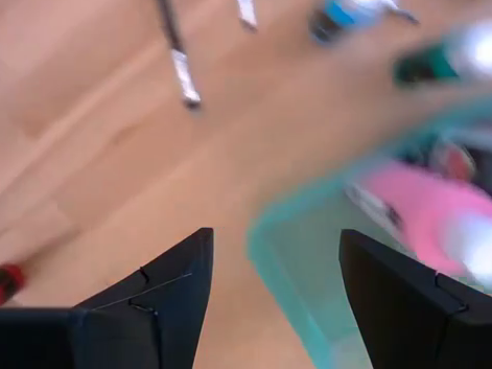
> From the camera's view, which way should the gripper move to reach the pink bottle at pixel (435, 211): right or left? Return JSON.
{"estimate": "right"}
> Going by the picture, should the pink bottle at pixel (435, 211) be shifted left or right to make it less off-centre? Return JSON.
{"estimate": "left"}
